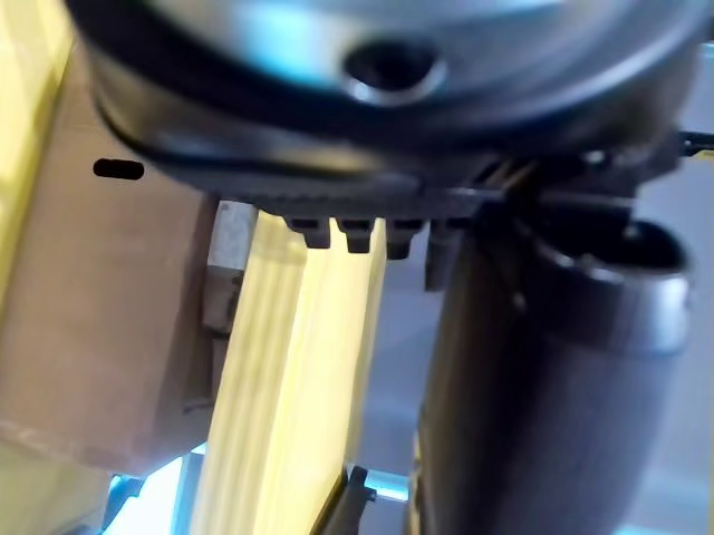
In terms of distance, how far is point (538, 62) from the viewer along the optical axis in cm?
3.9

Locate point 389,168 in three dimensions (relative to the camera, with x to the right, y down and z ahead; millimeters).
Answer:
(3, -17, 49)

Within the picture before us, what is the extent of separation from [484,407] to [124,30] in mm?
70

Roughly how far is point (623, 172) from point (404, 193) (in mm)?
31

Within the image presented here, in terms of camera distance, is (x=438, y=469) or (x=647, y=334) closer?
(x=647, y=334)

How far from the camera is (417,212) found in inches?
2.54

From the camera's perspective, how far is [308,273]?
0.766 feet

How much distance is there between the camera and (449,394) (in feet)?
0.20

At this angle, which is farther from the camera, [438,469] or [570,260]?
[438,469]

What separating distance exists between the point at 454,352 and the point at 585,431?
22 mm

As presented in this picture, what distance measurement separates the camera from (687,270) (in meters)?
0.04

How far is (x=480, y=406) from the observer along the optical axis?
0.173 feet

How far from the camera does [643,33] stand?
0.120 feet

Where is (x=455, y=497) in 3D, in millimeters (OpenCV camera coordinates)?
(15, 38, 59)

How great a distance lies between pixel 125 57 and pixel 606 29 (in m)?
0.06

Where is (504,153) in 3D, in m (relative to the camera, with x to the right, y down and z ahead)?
(0.019, -0.019, 0.047)

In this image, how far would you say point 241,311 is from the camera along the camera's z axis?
0.23 metres

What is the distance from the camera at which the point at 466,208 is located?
0.06 metres

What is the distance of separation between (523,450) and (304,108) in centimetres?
5.7
